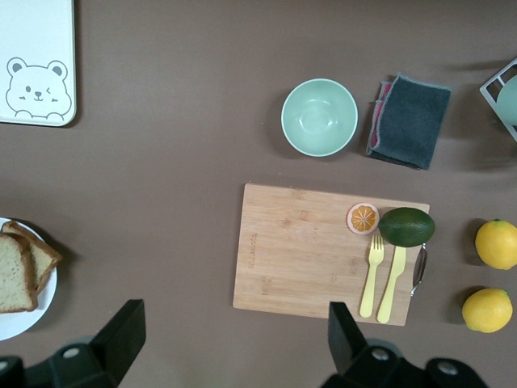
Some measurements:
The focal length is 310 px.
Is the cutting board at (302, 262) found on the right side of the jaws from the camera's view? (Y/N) Y
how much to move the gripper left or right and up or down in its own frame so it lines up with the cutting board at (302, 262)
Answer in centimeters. right: 9.1 cm / down: 10.9 cm
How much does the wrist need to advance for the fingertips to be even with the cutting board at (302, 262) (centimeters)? about 39.7 cm
